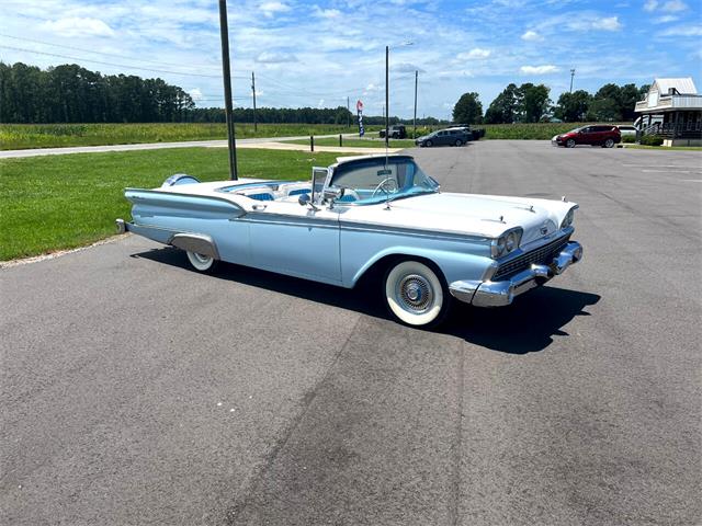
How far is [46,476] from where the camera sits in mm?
2531

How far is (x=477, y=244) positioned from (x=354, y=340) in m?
1.22

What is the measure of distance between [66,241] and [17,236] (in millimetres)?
869

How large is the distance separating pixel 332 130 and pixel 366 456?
239 ft

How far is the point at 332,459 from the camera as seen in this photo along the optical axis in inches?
104

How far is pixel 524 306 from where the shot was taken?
16.2 feet

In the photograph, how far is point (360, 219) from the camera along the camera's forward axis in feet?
14.4

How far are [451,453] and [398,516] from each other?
0.55 metres

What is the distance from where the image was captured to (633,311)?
4730mm

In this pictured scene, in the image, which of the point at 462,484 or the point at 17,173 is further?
the point at 17,173

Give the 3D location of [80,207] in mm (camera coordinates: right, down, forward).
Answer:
(-5165, -1058, 9898)

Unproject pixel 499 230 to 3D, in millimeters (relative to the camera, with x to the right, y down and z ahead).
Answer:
(1086, -237, 3787)

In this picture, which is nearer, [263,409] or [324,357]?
[263,409]

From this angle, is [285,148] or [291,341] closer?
[291,341]

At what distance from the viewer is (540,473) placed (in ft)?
8.34

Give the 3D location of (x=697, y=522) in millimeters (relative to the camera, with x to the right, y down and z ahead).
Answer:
(1486, 1114, 2225)

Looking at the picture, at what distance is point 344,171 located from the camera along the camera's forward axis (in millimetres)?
4891

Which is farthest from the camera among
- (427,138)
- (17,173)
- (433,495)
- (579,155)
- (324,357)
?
(427,138)

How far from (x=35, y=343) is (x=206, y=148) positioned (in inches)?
1024

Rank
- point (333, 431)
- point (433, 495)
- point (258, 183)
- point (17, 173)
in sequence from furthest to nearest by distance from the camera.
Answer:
point (17, 173)
point (258, 183)
point (333, 431)
point (433, 495)

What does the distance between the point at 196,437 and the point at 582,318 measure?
3411 mm

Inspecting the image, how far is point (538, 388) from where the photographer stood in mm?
3365

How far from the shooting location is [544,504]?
7.65ft
